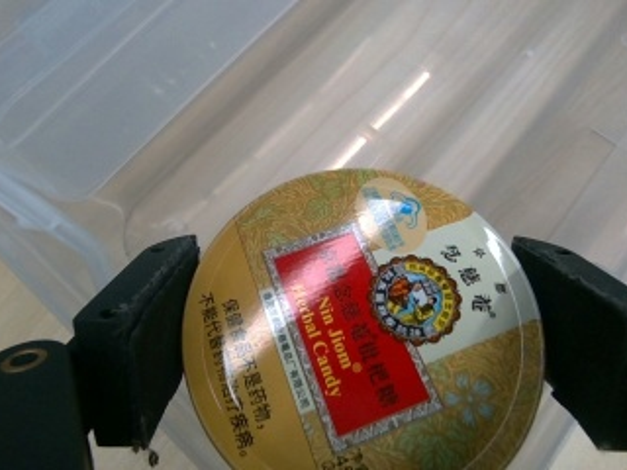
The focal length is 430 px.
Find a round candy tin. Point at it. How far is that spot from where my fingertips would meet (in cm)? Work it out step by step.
Where the fingertips would meet: pixel (351, 263), depth ~ 11.4 cm
Round candy tin: pixel (363, 343), depth ~ 7.5 cm
Forward = object depth - fingertip depth = 7.5 - 11.4 = -3.9 cm
Right of the fingertips ~ -0.1 cm
Down from the fingertips ~ 1.2 cm
Total distance = sqrt(forward**2 + right**2 + down**2) = sqrt((-3.9)**2 + (-0.1)**2 + 1.2**2) = 4.1 cm
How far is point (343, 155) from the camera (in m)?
0.231
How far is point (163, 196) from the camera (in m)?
0.228
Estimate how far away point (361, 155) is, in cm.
23.0
